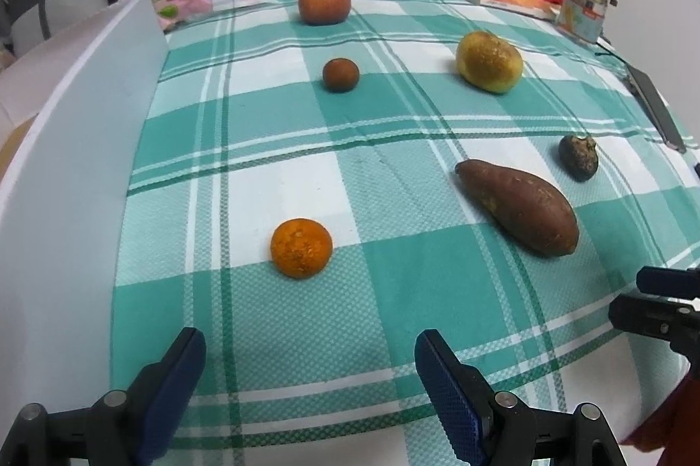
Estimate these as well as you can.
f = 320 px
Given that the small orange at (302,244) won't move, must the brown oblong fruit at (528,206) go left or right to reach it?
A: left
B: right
A
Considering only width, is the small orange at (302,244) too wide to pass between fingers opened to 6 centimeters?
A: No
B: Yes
A
